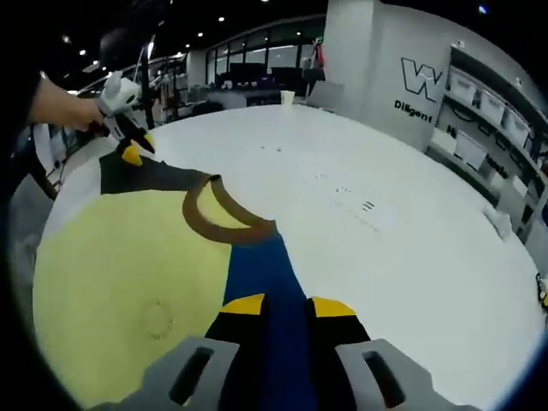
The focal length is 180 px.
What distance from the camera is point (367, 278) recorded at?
15.5cm

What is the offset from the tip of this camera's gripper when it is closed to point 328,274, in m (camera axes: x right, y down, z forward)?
(0.029, -0.001, 0.029)

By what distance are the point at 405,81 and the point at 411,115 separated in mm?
451

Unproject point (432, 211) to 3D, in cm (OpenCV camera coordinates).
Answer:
(27.5, -0.7, 25.3)

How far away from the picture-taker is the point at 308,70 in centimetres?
188.0

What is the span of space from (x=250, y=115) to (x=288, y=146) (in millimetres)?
345

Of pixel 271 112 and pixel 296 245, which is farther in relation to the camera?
pixel 271 112

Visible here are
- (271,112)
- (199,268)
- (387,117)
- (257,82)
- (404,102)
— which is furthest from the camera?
(257,82)

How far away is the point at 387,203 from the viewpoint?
25.0 cm

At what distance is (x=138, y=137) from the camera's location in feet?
0.851

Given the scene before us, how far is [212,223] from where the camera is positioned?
18.2cm

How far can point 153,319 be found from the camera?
0.325 feet

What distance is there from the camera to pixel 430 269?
162 mm

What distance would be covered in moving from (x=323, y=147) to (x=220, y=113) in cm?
48.9

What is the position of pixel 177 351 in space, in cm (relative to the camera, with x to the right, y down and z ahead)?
(-4.1, 5.3, 4.7)

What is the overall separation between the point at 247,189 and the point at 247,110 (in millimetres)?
584

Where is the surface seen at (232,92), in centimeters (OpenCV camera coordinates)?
(-65.6, -155.5, 187.1)

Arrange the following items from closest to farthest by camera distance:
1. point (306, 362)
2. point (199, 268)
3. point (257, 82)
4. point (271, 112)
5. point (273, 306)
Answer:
point (306, 362), point (273, 306), point (199, 268), point (271, 112), point (257, 82)

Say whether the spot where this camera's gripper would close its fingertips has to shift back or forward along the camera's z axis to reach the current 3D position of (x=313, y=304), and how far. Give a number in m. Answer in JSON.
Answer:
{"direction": "back", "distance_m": 0.031}

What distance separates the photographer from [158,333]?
92 millimetres

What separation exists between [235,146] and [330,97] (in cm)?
207.8

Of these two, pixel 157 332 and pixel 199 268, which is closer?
pixel 157 332

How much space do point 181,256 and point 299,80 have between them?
2.967 metres

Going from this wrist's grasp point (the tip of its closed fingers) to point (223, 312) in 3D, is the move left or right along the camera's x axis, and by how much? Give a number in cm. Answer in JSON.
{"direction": "left", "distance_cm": 4.4}

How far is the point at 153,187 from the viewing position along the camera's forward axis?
0.731 feet

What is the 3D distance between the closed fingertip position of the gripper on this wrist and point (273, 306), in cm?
2.3

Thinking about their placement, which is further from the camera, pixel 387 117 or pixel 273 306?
pixel 387 117
